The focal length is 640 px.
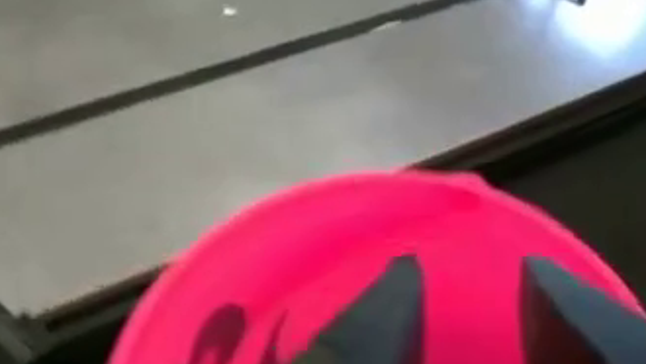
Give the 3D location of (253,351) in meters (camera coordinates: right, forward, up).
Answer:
(-0.023, 0.218, -0.057)

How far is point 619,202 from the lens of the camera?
1.144 ft

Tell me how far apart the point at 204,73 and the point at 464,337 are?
1.624m

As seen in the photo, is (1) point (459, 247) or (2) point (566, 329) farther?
(1) point (459, 247)

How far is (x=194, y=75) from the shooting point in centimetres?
176.1

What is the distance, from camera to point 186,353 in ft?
0.632

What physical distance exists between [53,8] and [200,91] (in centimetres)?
62.0

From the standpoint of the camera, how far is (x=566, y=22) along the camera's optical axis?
1928 mm

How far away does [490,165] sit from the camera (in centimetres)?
35.3

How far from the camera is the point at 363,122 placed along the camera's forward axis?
162.1 centimetres

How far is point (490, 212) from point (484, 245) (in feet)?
0.041

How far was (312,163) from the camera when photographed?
1.523m

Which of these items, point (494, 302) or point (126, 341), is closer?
point (126, 341)

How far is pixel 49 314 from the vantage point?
0.285 m

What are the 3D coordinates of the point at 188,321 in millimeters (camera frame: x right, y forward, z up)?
(-39, 192, -41)

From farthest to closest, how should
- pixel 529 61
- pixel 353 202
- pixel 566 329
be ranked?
pixel 529 61, pixel 353 202, pixel 566 329

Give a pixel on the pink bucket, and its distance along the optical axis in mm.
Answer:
(288,306), 222 mm

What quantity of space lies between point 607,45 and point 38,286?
1643mm
